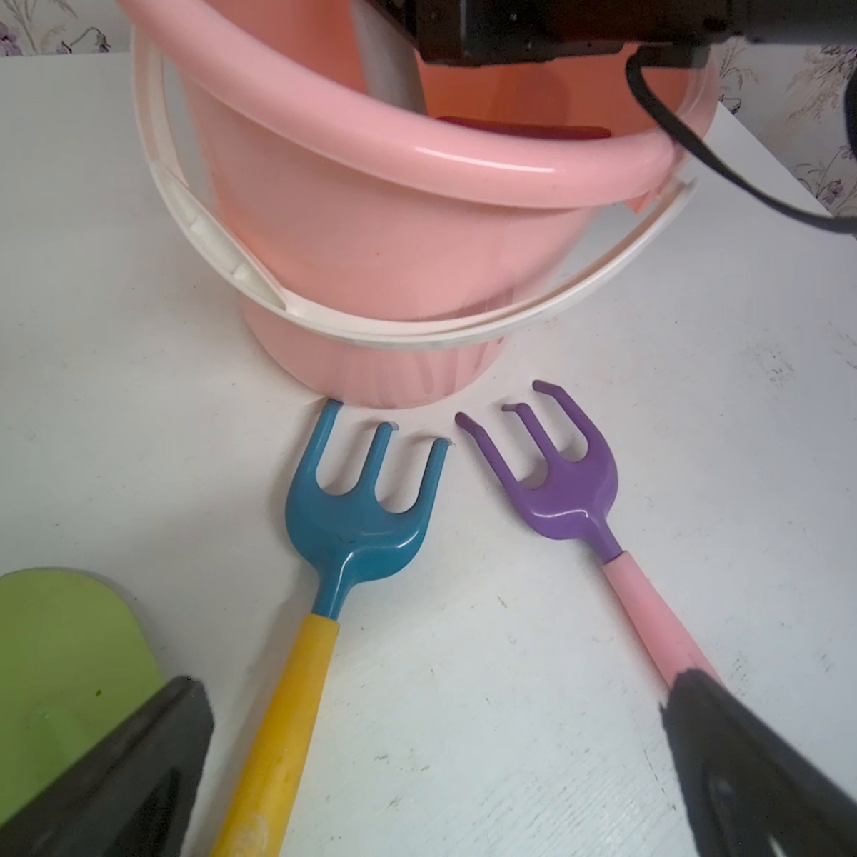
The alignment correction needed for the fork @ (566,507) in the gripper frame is 7.1 cm right and 7.4 cm down.
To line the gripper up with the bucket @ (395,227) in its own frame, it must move 7.1 cm up.
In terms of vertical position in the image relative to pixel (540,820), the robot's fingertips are further up.
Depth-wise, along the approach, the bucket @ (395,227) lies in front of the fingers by 9.6 cm.
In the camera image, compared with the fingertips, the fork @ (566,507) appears higher.
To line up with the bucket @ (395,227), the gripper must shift left.
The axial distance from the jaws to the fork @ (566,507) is 16.0 cm.
